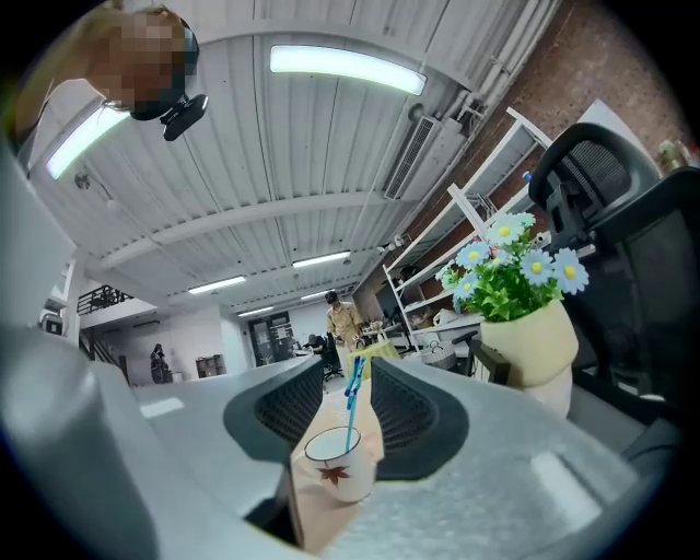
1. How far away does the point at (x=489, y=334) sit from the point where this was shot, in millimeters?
~161 mm
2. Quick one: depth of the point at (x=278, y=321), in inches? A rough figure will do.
~200 in
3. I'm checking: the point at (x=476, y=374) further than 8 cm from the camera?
yes
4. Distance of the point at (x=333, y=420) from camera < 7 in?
no
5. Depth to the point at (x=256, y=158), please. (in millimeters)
~1405 mm
